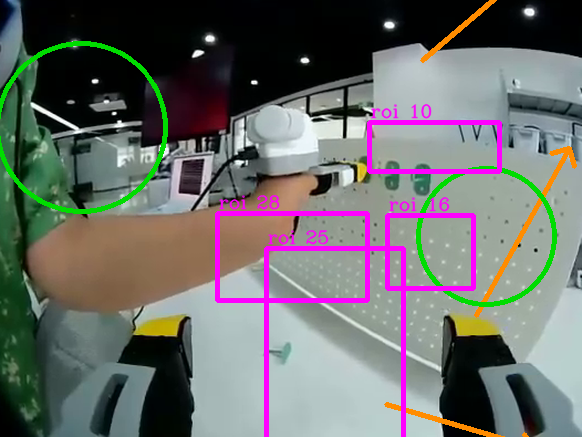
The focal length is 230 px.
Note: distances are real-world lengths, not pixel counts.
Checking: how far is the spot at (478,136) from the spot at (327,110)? 9.7 ft
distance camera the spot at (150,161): 15.5 ft from the camera.
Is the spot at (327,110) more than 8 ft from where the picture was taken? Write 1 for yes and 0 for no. 1
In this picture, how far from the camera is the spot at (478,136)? Close to 5.9 ft.
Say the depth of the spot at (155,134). Roughly 3.0 ft from the viewpoint.
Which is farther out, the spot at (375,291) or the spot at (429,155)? The more distant is the spot at (375,291).
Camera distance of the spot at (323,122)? 14.1 ft from the camera.
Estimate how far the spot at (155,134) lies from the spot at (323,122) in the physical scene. Roughly 12.8 ft.
